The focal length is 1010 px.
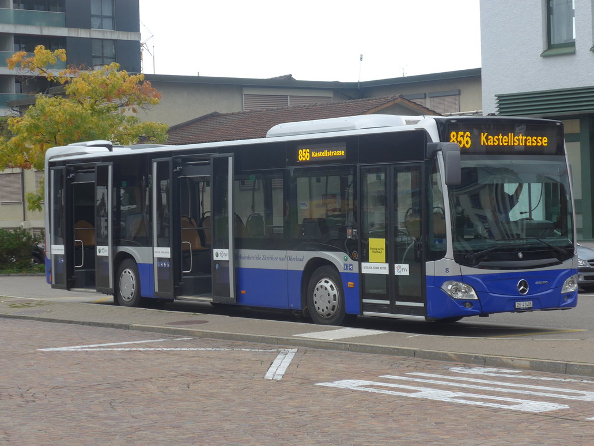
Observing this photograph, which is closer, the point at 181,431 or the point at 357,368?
the point at 181,431

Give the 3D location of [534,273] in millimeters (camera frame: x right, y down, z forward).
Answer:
(3241, 684, 13790)

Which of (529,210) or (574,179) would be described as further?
(574,179)

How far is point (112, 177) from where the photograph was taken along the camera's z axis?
1917 centimetres

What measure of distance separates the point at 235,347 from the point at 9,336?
13.2 feet

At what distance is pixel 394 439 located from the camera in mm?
7472

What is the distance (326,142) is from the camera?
1498 cm

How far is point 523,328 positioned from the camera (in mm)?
15123

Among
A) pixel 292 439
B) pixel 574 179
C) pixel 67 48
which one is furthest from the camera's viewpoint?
pixel 67 48

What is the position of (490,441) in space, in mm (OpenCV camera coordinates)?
(1411, 1587, 7366)

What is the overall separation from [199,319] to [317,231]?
107 inches

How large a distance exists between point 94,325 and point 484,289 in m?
6.62

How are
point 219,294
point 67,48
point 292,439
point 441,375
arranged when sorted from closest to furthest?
point 292,439 → point 441,375 → point 219,294 → point 67,48

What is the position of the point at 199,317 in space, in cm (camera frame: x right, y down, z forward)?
(-163, 156, 1674)

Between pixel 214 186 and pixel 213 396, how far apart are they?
25.4ft

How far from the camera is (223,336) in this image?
14310 mm

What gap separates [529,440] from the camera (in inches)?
290

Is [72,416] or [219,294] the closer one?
[72,416]

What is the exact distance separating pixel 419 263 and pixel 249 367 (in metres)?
3.27

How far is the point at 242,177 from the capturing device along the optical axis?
646 inches

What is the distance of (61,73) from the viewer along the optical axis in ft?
116

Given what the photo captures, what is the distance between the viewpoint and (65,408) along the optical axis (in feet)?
29.5

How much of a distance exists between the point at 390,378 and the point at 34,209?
86.3 feet
